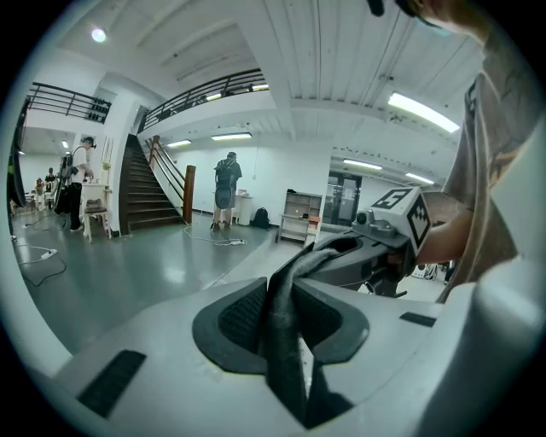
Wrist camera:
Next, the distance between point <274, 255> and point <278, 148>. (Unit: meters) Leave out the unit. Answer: 2.72
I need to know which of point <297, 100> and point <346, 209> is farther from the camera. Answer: point <346, 209>
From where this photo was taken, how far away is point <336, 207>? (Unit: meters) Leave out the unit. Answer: 5.45
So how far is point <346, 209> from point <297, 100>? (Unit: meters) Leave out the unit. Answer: 4.89
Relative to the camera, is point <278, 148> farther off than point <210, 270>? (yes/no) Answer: Yes.
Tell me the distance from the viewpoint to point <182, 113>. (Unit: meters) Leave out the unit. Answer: 2.34
